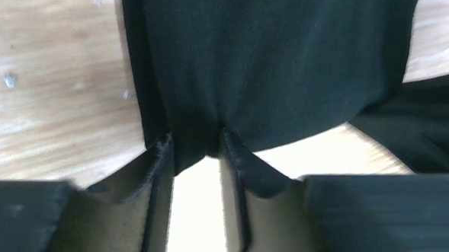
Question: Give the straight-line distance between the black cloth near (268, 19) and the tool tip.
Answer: 0.065 metres.

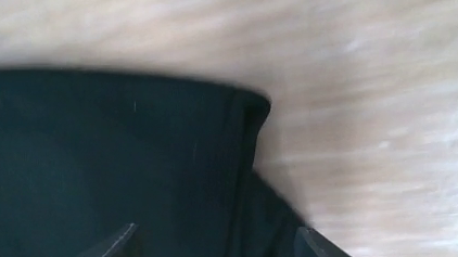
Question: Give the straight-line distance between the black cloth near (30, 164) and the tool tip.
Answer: 0.129 metres.

